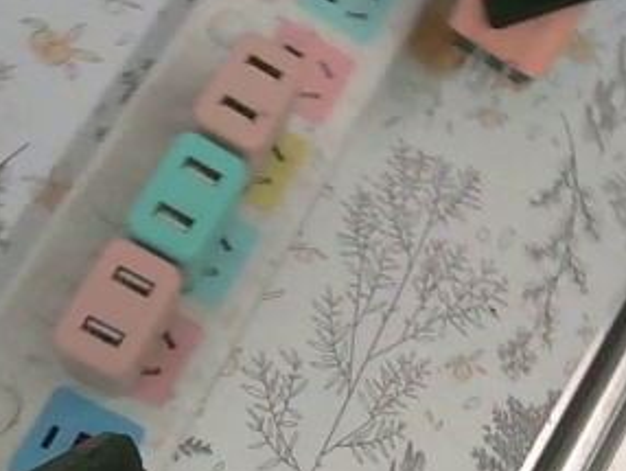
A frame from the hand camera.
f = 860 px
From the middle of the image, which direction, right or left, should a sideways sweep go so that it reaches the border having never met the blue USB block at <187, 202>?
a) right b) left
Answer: a)
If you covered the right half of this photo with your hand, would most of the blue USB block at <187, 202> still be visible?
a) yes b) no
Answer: a)
